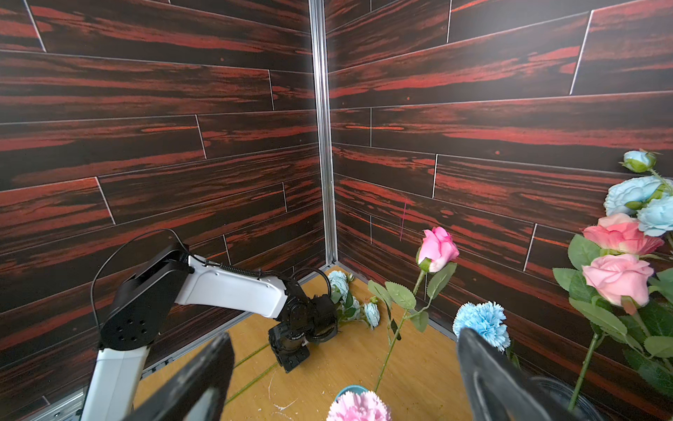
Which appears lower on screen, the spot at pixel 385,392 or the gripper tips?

The spot at pixel 385,392

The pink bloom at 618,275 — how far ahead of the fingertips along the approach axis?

15.1 cm

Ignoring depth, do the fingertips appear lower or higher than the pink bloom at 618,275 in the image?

Lower

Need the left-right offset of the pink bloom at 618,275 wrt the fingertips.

Right: 32.0 cm

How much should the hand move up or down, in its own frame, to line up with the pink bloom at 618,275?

Down: 9.8 cm

